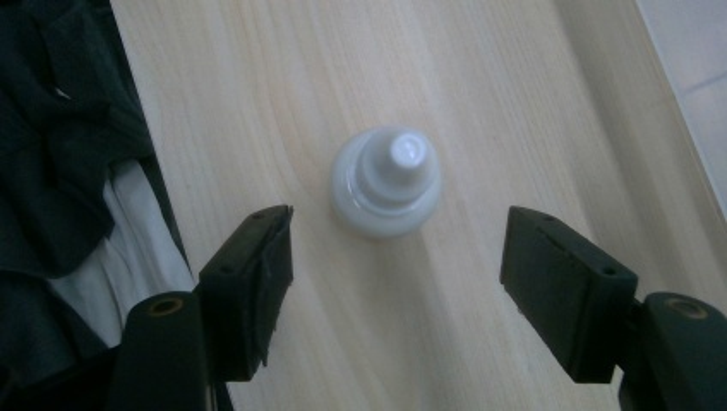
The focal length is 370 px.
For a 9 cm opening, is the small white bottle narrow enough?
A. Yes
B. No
A.
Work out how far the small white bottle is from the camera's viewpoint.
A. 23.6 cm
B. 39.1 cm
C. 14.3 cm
C.
